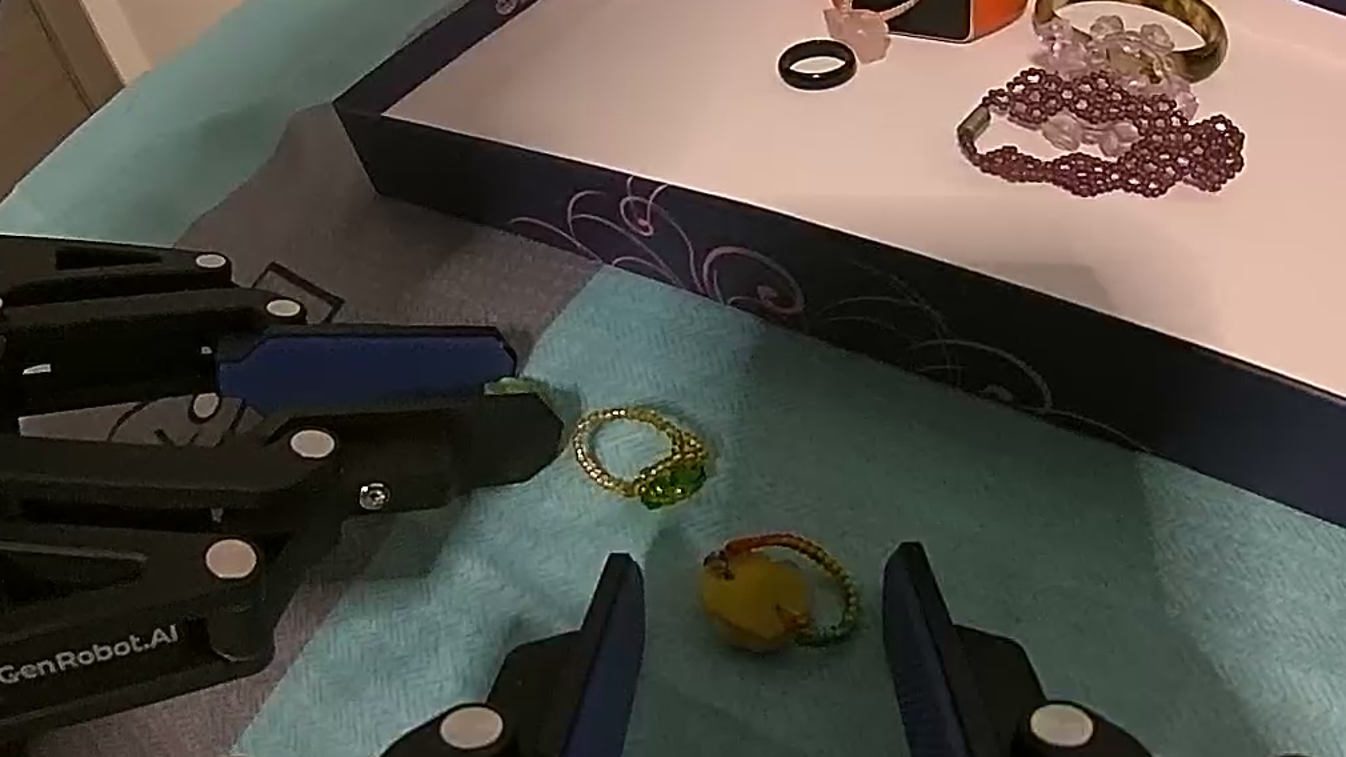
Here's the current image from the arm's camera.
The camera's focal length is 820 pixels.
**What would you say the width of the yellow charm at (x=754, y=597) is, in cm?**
Approximately 1.7 cm

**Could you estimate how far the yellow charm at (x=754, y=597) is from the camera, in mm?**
Approximately 122 mm

